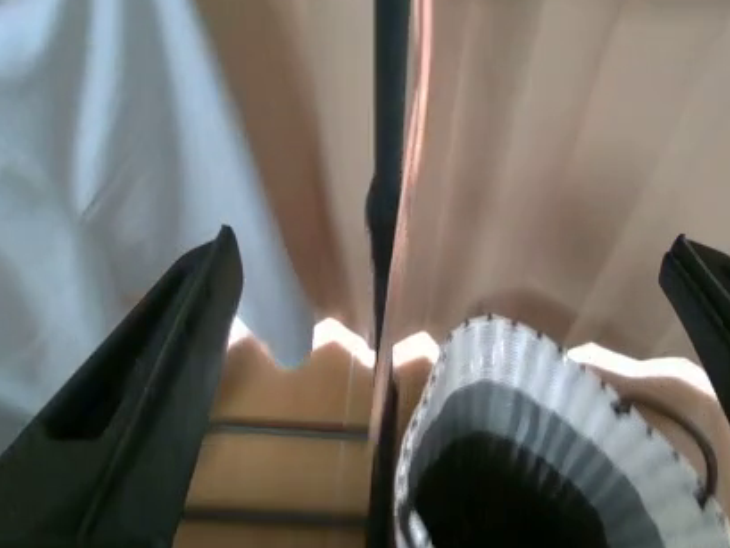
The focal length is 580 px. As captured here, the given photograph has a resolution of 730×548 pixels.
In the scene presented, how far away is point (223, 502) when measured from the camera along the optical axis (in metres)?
1.11

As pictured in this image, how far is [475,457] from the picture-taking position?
1047mm

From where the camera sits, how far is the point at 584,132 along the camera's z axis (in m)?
0.72

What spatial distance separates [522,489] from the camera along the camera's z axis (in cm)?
103.2

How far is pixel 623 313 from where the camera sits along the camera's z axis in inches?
41.49

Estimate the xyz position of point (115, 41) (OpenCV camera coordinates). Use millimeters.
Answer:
(-194, -181, 471)

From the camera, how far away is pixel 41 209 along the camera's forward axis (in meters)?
0.53

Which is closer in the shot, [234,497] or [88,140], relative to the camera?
[88,140]

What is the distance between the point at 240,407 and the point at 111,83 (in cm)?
82.7

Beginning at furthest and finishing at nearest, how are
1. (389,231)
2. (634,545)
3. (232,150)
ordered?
(634,545) > (232,150) > (389,231)

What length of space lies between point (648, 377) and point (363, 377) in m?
0.60

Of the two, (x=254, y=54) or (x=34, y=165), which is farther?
(x=254, y=54)

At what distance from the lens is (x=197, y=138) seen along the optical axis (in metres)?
0.59

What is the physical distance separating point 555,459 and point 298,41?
2.524 ft

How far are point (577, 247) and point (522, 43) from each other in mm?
395

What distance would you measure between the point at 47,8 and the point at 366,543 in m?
0.97

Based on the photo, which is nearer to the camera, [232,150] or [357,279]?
[232,150]

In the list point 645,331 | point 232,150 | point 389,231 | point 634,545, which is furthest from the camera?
point 645,331

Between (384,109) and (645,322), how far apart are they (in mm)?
933

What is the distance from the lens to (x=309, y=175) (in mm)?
899

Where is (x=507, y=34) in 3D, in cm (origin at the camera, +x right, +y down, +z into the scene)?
(15.7, -26.3, 62.8)

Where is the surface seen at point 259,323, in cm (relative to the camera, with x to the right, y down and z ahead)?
(-15.8, 7.6, 89.8)

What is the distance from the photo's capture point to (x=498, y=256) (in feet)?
3.28
